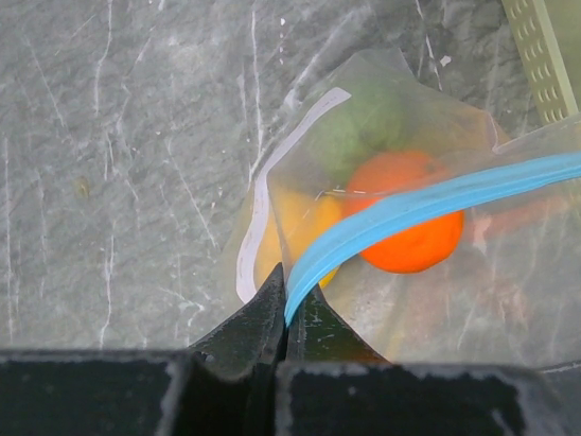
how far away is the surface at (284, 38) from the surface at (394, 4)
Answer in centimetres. 8.7 cm.
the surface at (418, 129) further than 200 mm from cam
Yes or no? Yes.
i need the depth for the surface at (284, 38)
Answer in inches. 14.1 in.
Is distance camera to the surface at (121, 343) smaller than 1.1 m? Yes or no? Yes.
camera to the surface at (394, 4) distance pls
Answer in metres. 0.336 m.
